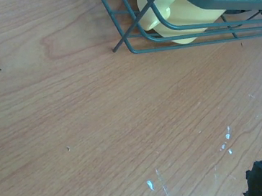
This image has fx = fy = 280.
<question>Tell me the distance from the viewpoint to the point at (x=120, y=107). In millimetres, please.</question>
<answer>About 250 millimetres from the camera.</answer>
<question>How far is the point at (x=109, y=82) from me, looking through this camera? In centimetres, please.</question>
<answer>It's roughly 25.7 centimetres from the lens.</answer>
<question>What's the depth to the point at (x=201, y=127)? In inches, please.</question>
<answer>Around 11.5 inches.</answer>
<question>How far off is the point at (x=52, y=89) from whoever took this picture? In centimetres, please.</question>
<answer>About 22.4 centimetres.</answer>
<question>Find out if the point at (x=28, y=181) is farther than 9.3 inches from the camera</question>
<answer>no</answer>
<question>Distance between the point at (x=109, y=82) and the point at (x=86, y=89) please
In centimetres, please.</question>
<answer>Looks like 2.7 centimetres.</answer>
